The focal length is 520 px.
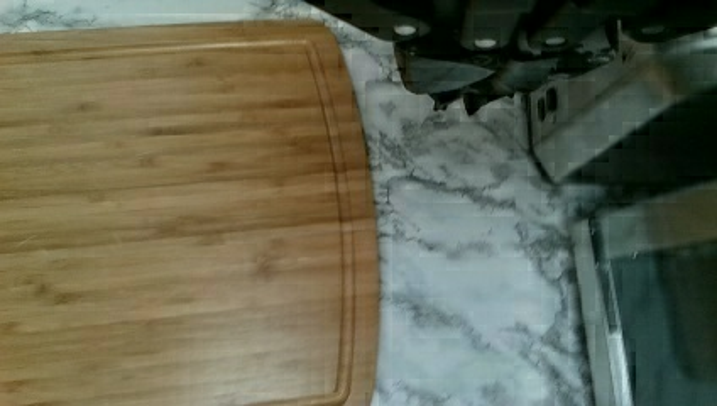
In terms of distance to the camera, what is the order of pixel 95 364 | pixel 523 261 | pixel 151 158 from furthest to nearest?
pixel 523 261, pixel 151 158, pixel 95 364

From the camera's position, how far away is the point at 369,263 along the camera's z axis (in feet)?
1.191

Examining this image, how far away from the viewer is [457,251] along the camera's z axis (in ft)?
1.277

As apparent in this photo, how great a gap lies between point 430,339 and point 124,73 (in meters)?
0.289

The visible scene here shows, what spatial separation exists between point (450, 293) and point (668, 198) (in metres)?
0.158

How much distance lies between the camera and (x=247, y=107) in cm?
37.9

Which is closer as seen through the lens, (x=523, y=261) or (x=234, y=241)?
(x=234, y=241)

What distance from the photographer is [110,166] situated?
358mm

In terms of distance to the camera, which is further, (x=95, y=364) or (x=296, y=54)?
(x=296, y=54)

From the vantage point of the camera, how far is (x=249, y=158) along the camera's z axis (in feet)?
1.216

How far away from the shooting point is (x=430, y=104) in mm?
414

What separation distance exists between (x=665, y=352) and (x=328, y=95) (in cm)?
28.9

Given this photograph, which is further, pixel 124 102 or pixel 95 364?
pixel 124 102

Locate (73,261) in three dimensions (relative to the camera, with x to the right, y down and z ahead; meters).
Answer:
(-0.192, 0.042, 0.342)

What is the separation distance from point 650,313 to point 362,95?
0.254 m

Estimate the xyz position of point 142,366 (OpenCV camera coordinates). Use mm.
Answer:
(-142, 107, 332)

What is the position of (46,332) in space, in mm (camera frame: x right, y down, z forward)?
(-203, 85, 331)

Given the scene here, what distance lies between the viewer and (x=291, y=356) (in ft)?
1.124

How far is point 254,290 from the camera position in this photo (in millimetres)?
350

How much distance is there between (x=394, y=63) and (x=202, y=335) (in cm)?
25.0

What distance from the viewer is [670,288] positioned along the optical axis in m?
0.350

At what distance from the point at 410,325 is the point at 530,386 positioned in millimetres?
95

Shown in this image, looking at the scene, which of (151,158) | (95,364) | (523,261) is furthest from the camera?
(523,261)
